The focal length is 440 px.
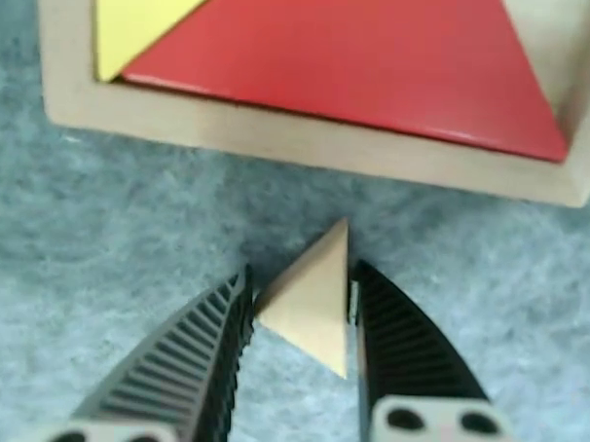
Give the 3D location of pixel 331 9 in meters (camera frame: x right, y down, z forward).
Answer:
(0.007, -0.040, 0.083)

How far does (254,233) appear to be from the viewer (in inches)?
4.54

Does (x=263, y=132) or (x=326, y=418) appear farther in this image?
(x=326, y=418)

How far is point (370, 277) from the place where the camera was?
0.12 m

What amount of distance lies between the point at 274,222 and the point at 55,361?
85 mm

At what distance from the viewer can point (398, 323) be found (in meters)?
0.10

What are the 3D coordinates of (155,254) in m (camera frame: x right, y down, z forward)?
(-0.037, 0.009, 0.117)

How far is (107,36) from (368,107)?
0.05 metres

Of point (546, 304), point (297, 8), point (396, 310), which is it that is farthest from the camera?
point (546, 304)

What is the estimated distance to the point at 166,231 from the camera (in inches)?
4.49

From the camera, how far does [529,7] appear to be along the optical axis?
3.31 inches

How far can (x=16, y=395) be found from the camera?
14.6 centimetres

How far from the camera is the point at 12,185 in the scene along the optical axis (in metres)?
0.11

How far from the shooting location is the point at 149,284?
12.2 cm

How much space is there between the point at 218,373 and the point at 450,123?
0.07 meters

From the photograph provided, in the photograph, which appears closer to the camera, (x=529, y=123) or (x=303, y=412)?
(x=529, y=123)

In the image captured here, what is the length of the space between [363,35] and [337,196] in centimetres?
3.9

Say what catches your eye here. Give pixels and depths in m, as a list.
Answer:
- small tan triangle (311,306): 0.114 m
